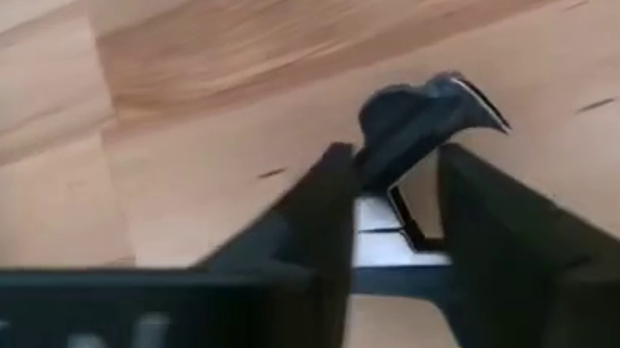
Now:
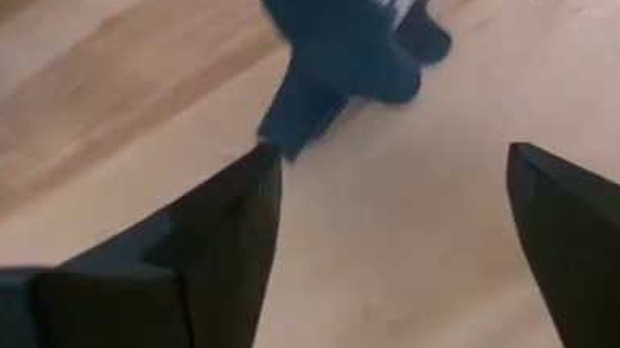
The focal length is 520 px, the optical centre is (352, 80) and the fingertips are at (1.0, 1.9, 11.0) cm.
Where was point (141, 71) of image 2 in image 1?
[352, 2]
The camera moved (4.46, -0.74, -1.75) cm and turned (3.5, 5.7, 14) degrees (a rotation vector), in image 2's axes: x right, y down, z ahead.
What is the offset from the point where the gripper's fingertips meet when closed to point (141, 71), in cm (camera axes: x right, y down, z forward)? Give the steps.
Match in image 1: (352, 2)
Lens distortion: small
Without the rotation = (352, 2) rotated by (-3.5, -5.7, -14) degrees = (286, 42)
Shift in x = 286 - 141 = 145 px
Pixels from centre = 286 - 352 = -66 px
Depth = (focal length * move right - pixels from centre * move ahead) / shift = (520 * 4.46 - (-66) * (-1.75)) / 145 = (2319.2 - 115.5) / 145 = 2203.7 / 145 = 15.2 cm
Right of the camera = (x - centre x) * depth / focal length = (141 - 352) * 15.2 / 520 = -6.2 cm
Down from the camera = (y - centre y) * depth / focal length = (71 - 80) * 15.2 / 520 = -0.3 cm
From the fingertips = (right, down, depth) - fingertips = (-6.2, -0.3, 15.2) - (1.0, 1.9, 11.0) = (-7.2, -2.2, 4.2) cm
If I closed now, would that point be between the fingertips? no
